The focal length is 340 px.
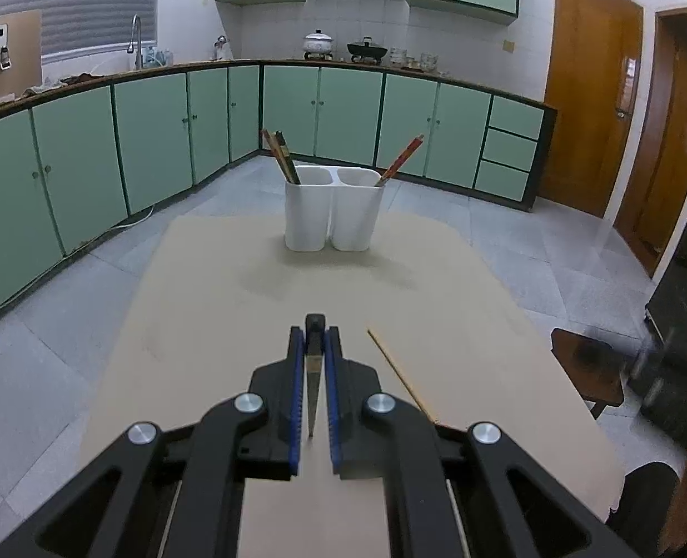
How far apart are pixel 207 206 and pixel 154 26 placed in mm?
1425

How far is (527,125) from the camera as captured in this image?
6.155 ft

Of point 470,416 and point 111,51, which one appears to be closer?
point 470,416

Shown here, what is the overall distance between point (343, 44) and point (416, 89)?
3.009 ft

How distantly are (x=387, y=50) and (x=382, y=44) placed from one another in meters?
0.090

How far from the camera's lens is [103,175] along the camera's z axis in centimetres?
123.7

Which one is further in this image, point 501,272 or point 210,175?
point 210,175

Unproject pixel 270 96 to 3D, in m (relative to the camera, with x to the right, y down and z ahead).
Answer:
(-0.538, -1.387, 2.297)

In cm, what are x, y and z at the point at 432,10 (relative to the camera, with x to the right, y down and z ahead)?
(76.4, -207.8, 200.9)

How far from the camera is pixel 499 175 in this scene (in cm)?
213.6

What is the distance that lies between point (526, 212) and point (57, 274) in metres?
2.859

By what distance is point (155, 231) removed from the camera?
1.515 metres

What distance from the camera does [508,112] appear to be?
1874mm

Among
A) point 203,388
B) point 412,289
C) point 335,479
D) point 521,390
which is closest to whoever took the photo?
point 335,479

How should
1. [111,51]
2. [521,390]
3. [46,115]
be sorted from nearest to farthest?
[521,390] < [46,115] < [111,51]

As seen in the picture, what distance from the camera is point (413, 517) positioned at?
5.0cm

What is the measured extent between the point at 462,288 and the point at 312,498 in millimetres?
380

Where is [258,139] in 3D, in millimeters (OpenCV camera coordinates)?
(-668, -1105, 2501)

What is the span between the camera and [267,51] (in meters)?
2.540

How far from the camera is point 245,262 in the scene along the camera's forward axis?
51.2 cm

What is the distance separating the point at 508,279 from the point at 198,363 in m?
1.485

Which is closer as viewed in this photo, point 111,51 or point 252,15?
point 111,51

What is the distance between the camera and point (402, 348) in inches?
16.01
